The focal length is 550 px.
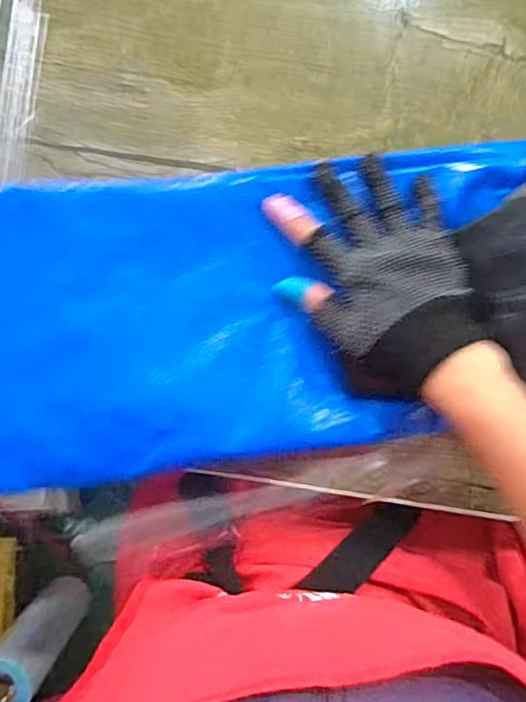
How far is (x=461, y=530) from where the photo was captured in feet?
1.511

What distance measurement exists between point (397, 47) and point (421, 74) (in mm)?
27

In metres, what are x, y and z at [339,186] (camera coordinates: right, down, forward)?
(0.055, -0.118, 0.377)

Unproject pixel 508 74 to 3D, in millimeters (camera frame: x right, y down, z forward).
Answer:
(186, -209, 383)

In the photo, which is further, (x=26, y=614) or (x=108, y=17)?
(x=26, y=614)

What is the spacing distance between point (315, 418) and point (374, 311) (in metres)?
0.088

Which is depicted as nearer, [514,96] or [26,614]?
[514,96]

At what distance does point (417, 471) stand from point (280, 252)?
189mm

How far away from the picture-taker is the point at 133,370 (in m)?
0.377

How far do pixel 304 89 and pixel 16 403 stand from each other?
11.56 inches

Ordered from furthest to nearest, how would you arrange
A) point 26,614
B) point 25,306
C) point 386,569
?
point 26,614
point 386,569
point 25,306

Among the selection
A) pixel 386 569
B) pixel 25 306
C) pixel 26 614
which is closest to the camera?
pixel 25 306

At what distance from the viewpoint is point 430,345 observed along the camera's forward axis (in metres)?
0.370

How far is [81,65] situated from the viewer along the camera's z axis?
392 mm

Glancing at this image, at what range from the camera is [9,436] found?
1.190 ft

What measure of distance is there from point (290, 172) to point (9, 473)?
0.889ft

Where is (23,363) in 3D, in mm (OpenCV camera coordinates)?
(-151, 6, 363)

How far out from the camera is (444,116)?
387 mm

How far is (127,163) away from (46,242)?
0.087 metres

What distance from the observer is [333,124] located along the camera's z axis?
39.0 centimetres

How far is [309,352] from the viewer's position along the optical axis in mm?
383

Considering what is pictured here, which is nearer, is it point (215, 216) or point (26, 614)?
point (215, 216)

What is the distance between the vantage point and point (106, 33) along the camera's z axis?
39.2 centimetres
